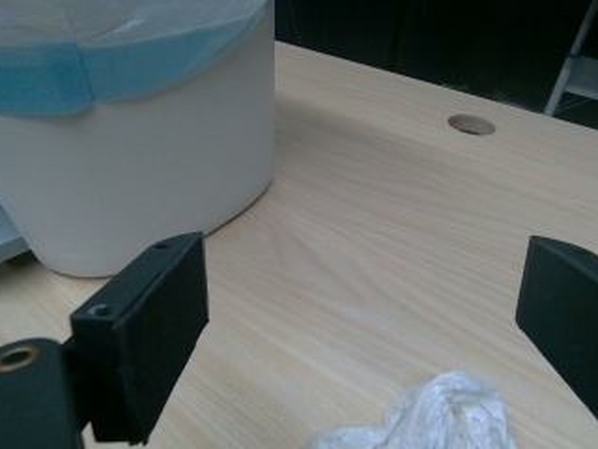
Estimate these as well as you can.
Say how much deeper pixel <266, 17> sits than the blue-edged plastic bag at <68, 57>. (in inches) Leave out the unit. 2.9
How far is the crumpled white tissue at <432, 416> from me, looking through this camera in inches? Leave out the unit. 7.0
Report the depth value at pixel <309, 225>. (in inches) Leave out the unit. 11.1
How far off is pixel <92, 223> from whoever took this picture in inches? Leave out the unit. 8.4
How far is the blue-edged plastic bag at <68, 57> away from the crumpled white tissue at <432, 416> in inches? Leave out the unit. 8.1
